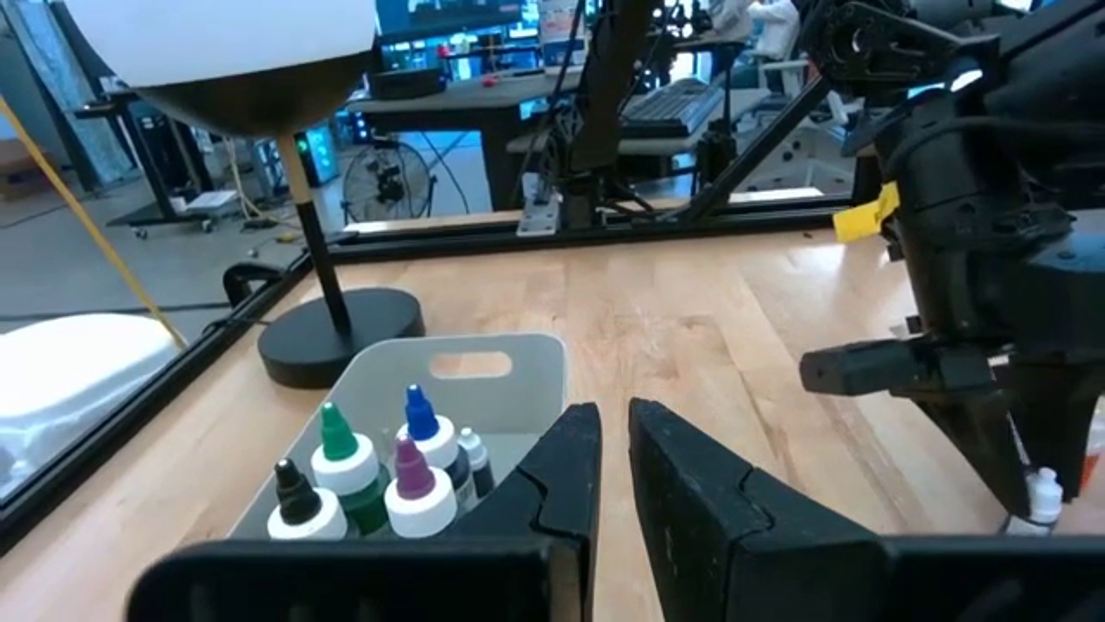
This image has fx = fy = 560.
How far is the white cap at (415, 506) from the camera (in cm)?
21.9
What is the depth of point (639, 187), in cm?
97.3
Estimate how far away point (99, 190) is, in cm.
502.2
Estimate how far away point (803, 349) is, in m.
0.473
